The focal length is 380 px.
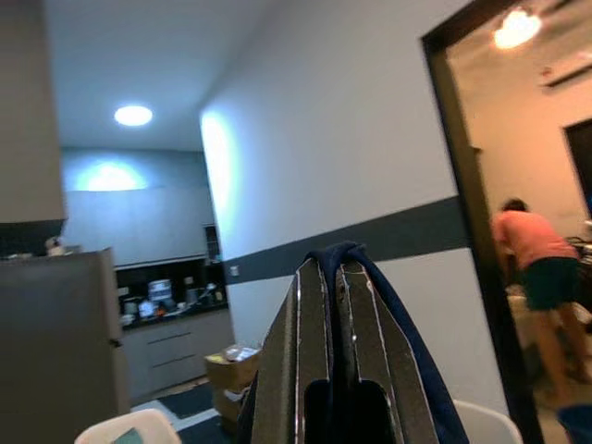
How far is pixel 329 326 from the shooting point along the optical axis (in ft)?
0.248

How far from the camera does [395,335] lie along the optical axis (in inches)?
3.00

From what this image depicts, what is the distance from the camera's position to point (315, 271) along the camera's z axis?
90 millimetres

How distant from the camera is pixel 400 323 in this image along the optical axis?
8.1 cm

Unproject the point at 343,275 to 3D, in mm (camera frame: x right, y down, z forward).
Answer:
(10, 12, 87)

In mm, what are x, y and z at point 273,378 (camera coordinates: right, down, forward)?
(-5, 28, 67)

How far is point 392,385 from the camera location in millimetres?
66

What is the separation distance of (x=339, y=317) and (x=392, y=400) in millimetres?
21

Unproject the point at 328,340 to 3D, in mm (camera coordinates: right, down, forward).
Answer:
(6, 23, 73)

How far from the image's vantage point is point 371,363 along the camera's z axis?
0.068 meters

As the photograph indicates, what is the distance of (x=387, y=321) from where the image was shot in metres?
0.078

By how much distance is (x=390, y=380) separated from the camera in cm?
6.7

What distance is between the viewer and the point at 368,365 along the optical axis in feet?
0.224
